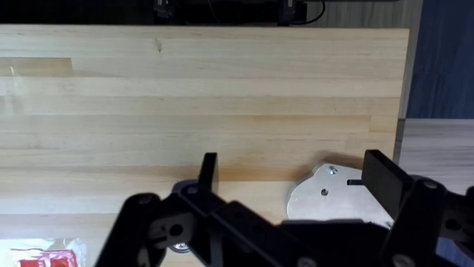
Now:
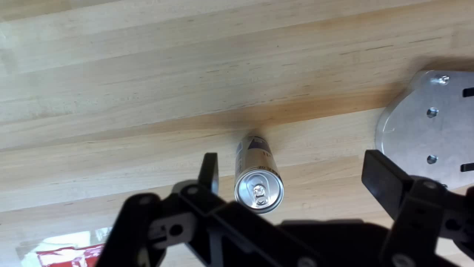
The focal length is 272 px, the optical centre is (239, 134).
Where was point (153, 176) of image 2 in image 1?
[115, 205]
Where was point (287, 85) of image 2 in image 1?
[225, 155]
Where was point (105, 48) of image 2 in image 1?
[93, 107]
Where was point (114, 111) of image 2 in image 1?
[93, 152]
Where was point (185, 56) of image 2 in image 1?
[153, 123]
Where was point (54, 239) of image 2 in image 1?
[27, 241]
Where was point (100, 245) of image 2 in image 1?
[64, 251]
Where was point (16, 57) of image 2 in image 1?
[23, 102]
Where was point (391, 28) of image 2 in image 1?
[304, 128]
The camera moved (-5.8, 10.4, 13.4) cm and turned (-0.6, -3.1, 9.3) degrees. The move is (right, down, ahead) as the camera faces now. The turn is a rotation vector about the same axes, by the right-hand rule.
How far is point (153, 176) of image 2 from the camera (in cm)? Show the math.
Same point in image 1: (115, 205)
Lens distortion: small
Corrected for the turn = (115, 205) rotated by (0.6, 3.1, -9.3) degrees = (145, 218)
Shift in y = 218 - 176 = 42 px
Pixels from centre = 218 - 134 = 84 px
Depth = (focal length * move down - pixels from centre * move ahead) / shift = (272 * 10.4 - 84 * 13.4) / 42 = (2828.8 - 1125.6) / 42 = 1703.2 / 42 = 40.6 cm
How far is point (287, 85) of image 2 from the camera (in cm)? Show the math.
Same point in image 1: (225, 155)
Lens distortion: small
Corrected for the turn = (225, 155) rotated by (0.6, 3.1, -9.3) degrees = (243, 153)
Shift in y = 153 - 85 = 68 px
Pixels from centre = 153 - 134 = 19 px
Depth = (focal length * move down - pixels from centre * move ahead) / shift = (272 * 10.4 - 19 * 13.4) / 68 = (2828.8 - 254.6) / 68 = 2574.2 / 68 = 37.9 cm
